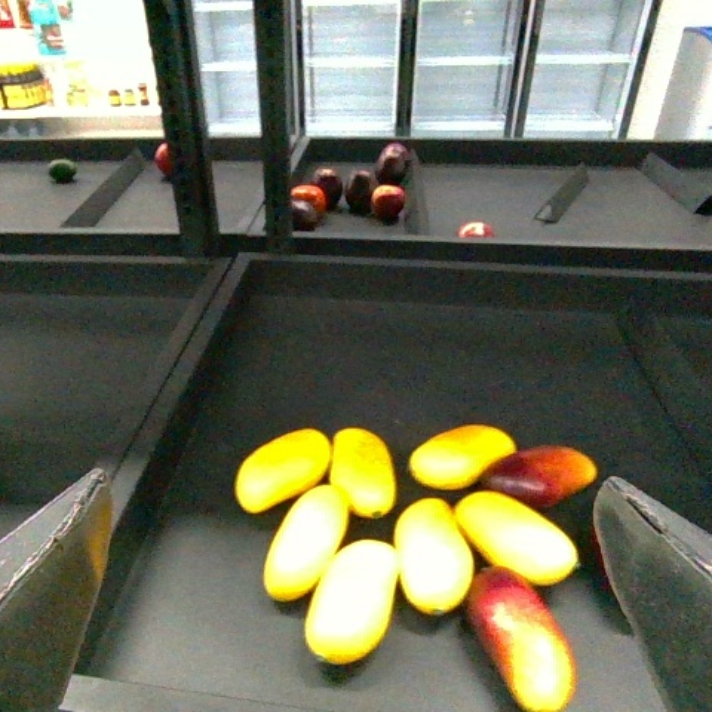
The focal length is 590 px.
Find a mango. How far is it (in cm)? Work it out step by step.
Position in the image: (350, 601)
Edge pixels: (337, 664), (368, 540)
Apparent size = sqrt((368 - 337)^2 + (664 - 540)^2) = 128 px
Real size ≈ 11.1 cm
Distance from the camera = focal length * real size / apparent size = 590 * 11.1 / 128 = 51.2 cm
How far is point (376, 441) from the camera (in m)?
0.676
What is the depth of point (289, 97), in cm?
86.5
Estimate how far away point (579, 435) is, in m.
0.725
